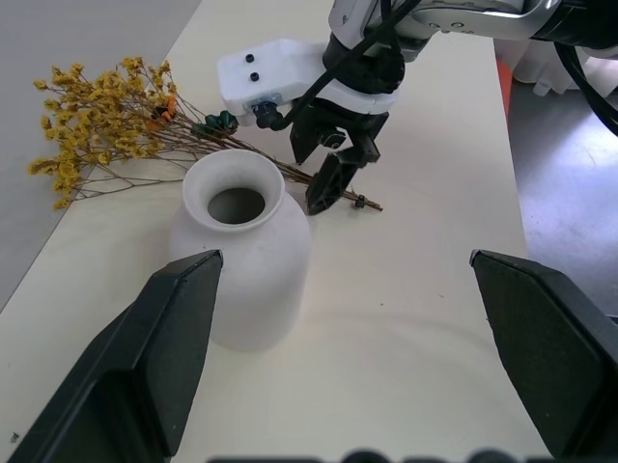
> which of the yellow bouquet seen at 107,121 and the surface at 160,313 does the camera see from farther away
Looks like the yellow bouquet seen at 107,121.
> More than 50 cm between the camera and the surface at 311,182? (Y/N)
N.
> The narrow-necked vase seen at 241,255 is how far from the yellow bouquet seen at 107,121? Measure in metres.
About 0.20 m apart.
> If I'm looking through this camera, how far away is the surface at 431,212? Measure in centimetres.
About 36 cm.
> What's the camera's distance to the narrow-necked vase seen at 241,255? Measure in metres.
Around 0.19 m.
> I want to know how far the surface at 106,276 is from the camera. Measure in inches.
It's about 12 in away.
